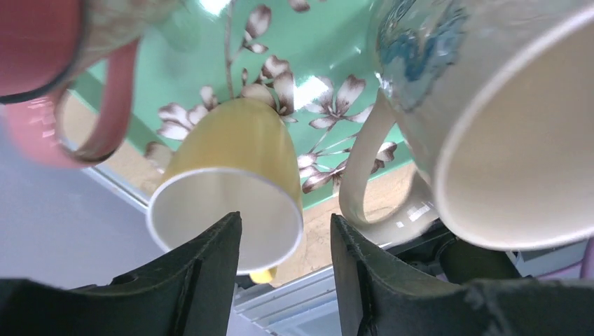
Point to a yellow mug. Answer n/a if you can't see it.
(234, 158)

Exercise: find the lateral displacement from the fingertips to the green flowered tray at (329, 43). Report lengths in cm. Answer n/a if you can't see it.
Close to 3 centimeters right.

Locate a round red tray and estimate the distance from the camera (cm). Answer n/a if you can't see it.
n/a

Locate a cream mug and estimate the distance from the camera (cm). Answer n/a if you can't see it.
(504, 140), 14 centimeters

